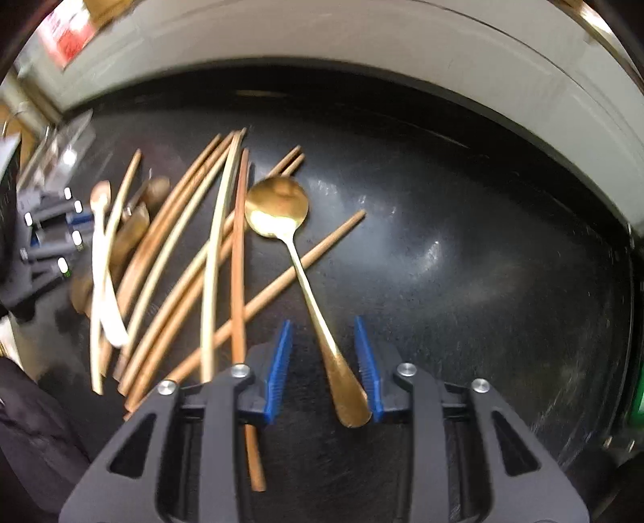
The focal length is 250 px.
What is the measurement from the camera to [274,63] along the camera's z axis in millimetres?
171

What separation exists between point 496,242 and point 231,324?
0.608 ft

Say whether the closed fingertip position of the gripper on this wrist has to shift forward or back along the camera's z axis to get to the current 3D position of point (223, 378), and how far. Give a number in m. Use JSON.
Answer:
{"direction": "back", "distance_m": 0.057}

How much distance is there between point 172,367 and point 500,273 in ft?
0.755

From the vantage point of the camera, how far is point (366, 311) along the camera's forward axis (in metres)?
0.138

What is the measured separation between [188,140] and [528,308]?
32.4 centimetres

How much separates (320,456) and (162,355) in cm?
12.1

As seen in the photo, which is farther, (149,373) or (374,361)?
(149,373)

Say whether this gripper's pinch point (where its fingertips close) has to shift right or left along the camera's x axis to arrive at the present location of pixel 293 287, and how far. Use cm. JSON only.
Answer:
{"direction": "left", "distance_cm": 1.9}

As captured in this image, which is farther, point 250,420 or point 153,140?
point 153,140

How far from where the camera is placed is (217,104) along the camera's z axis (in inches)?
8.22

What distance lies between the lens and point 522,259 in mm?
140

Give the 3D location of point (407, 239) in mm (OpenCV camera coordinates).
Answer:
(53, -15, 149)

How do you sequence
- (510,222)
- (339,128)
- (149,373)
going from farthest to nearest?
(339,128) → (510,222) → (149,373)

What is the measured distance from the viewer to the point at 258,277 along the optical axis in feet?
0.482

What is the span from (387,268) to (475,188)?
0.102m

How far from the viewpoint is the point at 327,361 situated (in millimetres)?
129

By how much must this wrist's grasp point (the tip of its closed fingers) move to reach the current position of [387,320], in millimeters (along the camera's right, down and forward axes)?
(35, -4, 6)

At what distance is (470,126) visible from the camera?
0.503ft

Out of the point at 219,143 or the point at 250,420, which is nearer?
the point at 250,420

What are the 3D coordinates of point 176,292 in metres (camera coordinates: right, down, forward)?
(-0.097, 0.019, 0.141)

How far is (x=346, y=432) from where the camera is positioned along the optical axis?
11.6 cm

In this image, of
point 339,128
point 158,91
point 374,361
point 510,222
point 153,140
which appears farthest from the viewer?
point 158,91

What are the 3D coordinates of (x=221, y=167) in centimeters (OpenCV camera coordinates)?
(-8.3, -7.8, 17.7)

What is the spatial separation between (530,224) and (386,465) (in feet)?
0.678

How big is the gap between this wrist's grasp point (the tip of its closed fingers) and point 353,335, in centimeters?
1.7

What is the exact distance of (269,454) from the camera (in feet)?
0.371
